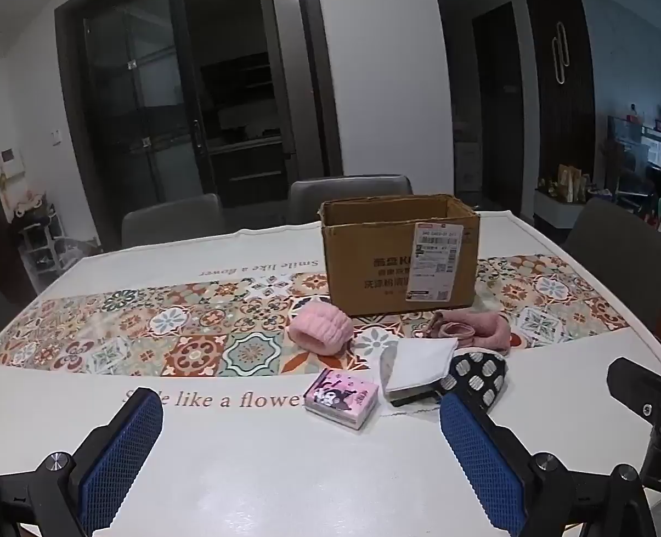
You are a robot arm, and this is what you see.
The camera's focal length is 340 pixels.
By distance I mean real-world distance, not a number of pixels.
From the spot at (x=205, y=249) to the spot at (x=213, y=57) it is 3.27 metres.
The spot at (x=566, y=225) and the spot at (x=279, y=35) sit about 2.36 metres from each other.
From where the picture was taken, the spot at (x=491, y=201) is about 3.40 metres away.
In terms of distance to the camera, between the spot at (x=205, y=249) and the spot at (x=320, y=386) the larger belongs to the spot at (x=205, y=249).
Going straight from the spot at (x=320, y=386) to the spot at (x=491, y=201) covers 3.64 metres.
Between the spot at (x=430, y=366) and the spot at (x=566, y=225), the nearer to the camera turns out to be the spot at (x=430, y=366).
